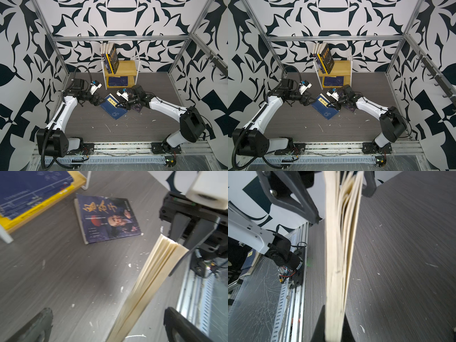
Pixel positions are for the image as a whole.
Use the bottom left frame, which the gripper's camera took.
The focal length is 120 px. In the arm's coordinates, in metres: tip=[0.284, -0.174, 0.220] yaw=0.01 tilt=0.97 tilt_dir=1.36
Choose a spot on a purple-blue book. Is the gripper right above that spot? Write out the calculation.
Purple-blue book: pixel (110, 220)
Going straight down, the gripper lands at: (78, 313)
Error right in the image ≈ 0.076 m
Error up in the image ≈ 0.258 m
Image right, in the arm's axes = (cos(yaw), sin(yaw)) = (cos(0.01), sin(0.01)) = (1.000, 0.010)
Image up, in the arm's axes = (-sin(yaw), cos(yaw)) = (-0.010, 1.000)
Move = error right × image right + error up × image up = 0.076 × (1.000, 0.010) + 0.258 × (-0.010, 1.000) = (0.073, 0.259) m
Goal = tip + move = (0.284, -0.174) + (0.073, 0.259) = (0.357, 0.085) m
Length of the move = √(0.073² + 0.259²) = 0.269 m
Lined up (within 0.02 m)? 0.269 ≥ 0.02, so no
